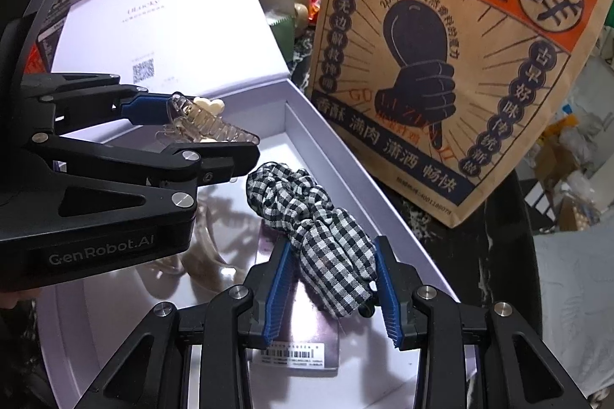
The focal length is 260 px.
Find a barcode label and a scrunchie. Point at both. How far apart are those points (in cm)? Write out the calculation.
Barcode label: at (296, 354), depth ≈ 11.1 cm
Scrunchie: at (321, 223), depth ≈ 11.2 cm
Offset in the image plane ≈ 7.4 cm
Depth offset = 11.2 − 11.1 = 0.1 cm
Total distance = √(offset in the image plane² + depth offset²) = √(7.4² + 0.1²) = 7.4 cm
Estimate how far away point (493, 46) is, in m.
0.100
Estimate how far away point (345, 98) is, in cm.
18.1
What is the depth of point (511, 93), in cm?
10.7
